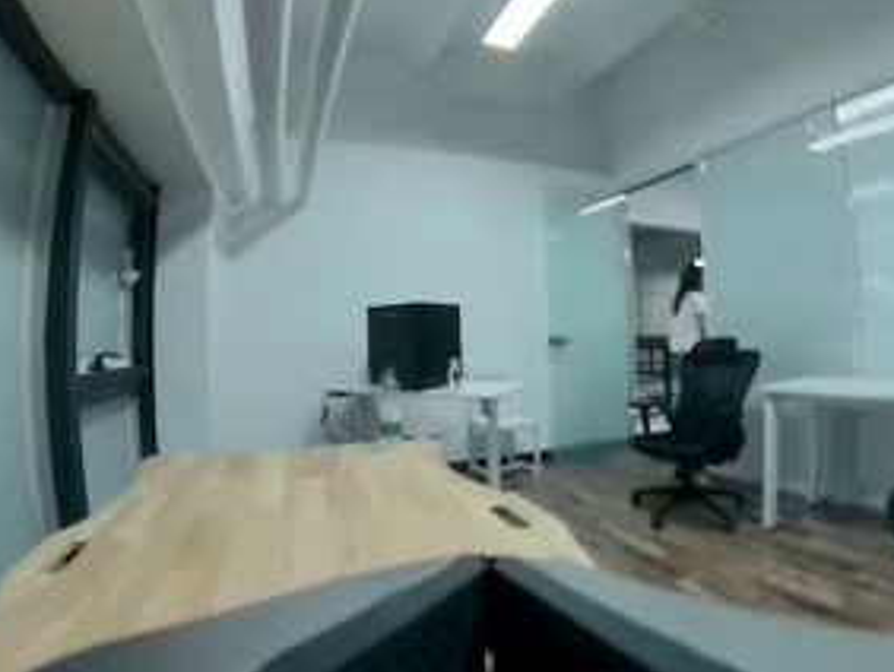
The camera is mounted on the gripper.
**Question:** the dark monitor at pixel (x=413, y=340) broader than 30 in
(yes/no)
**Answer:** No.

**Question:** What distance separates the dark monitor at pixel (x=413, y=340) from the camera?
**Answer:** It's roughly 260.8 cm from the lens.

